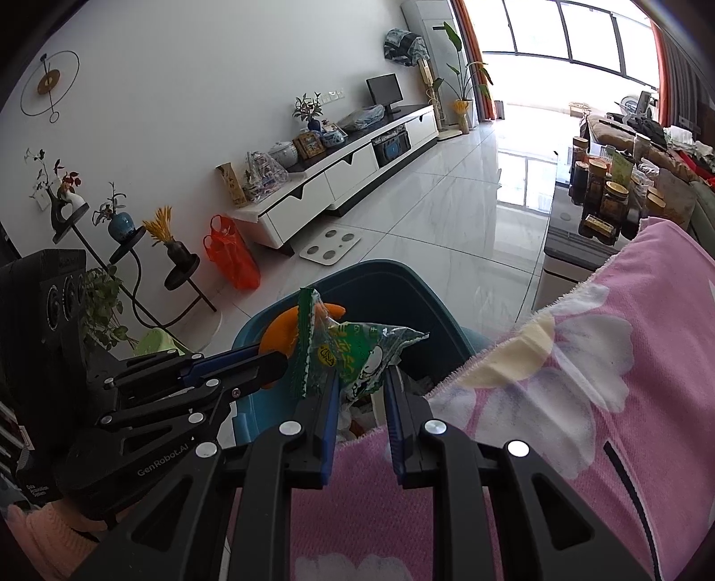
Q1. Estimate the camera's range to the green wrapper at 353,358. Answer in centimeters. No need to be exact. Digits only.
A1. 11

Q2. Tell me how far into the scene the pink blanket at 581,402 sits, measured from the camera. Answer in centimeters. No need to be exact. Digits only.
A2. 9

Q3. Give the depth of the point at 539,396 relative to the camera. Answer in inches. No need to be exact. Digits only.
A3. 4

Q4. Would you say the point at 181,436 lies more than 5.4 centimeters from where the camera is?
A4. Yes.

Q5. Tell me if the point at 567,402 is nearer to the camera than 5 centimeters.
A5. No.

